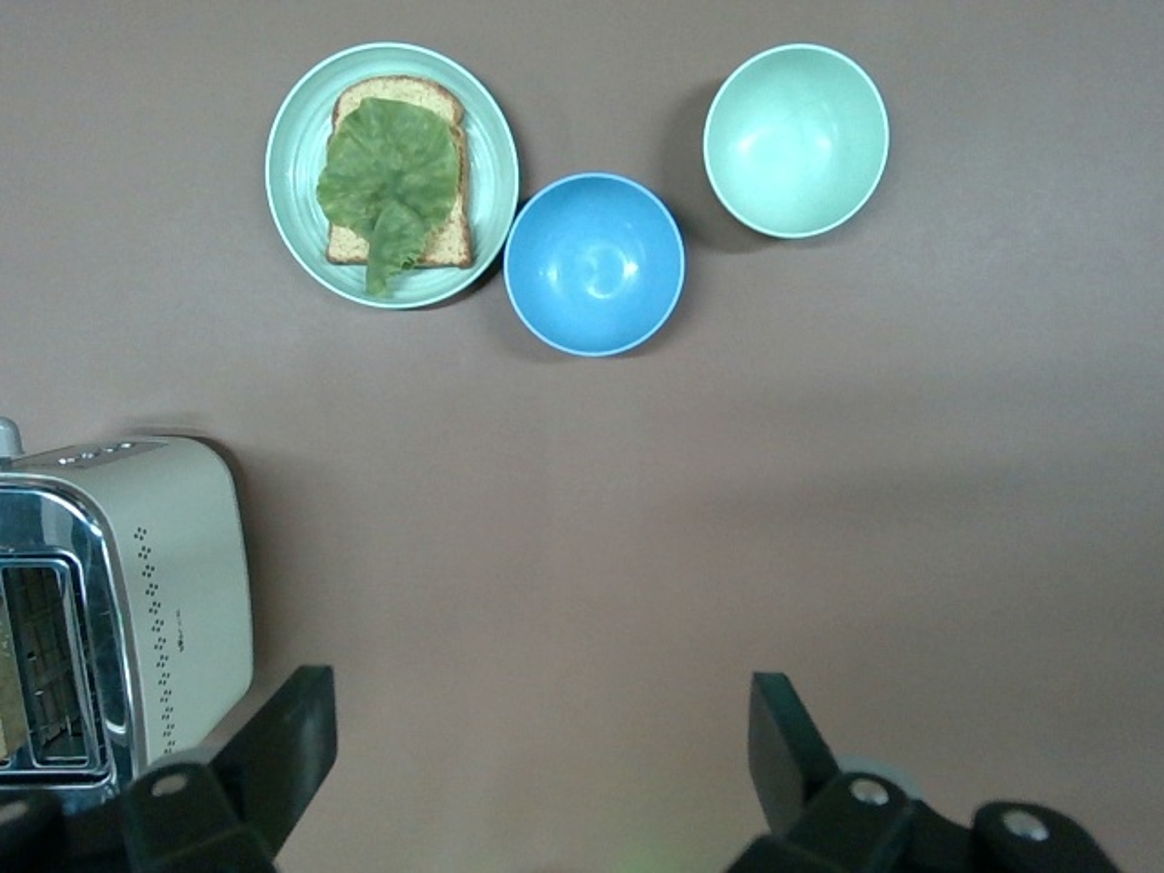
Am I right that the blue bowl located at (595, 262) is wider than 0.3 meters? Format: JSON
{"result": false}
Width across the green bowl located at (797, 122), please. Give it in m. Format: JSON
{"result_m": 0.134}
